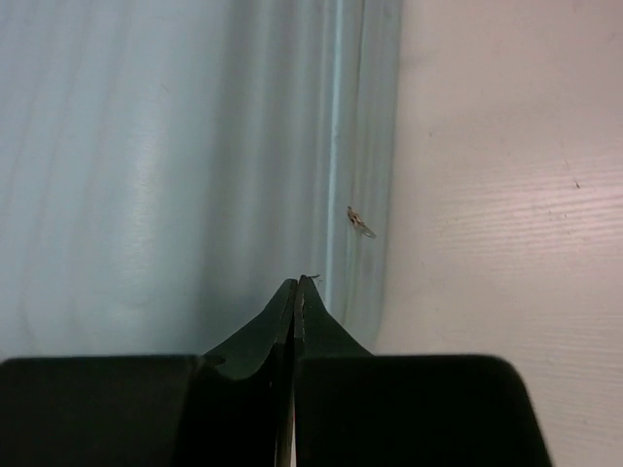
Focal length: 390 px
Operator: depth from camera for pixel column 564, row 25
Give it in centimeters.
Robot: 32.2 cm
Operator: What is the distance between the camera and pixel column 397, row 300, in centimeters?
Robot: 32.4 cm
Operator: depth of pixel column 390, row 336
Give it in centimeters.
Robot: 31.8 cm
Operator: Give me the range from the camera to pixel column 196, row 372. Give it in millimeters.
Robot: 33 mm
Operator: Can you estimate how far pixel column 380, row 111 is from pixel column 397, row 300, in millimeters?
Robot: 169 mm
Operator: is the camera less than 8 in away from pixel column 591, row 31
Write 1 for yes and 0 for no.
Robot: 0
